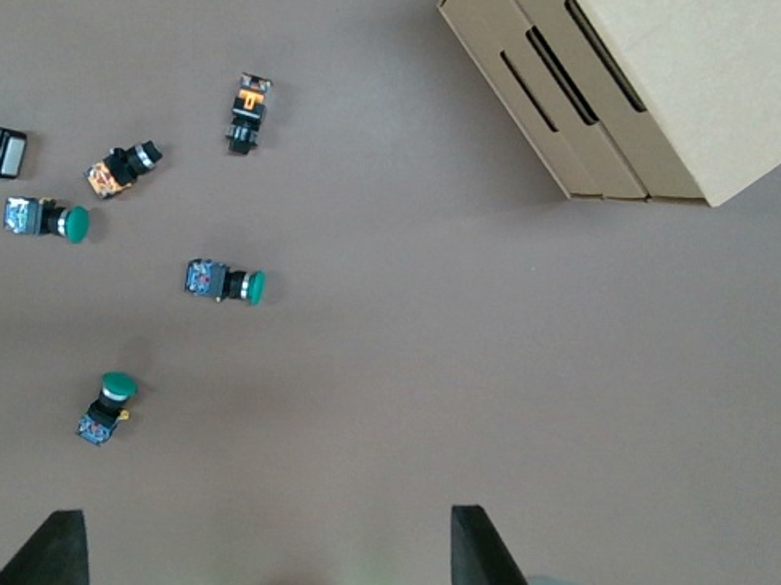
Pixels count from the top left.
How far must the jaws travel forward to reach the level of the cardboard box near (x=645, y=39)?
Along where the gripper points, the separation between its tips and the cardboard box near (x=645, y=39) is 24.3 cm.

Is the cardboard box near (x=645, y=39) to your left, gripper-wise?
No

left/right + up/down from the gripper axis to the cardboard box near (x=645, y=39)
To line the gripper up with the cardboard box near (x=645, y=39) in its own frame, it should move 22.2 cm to the right and 19.1 cm up.

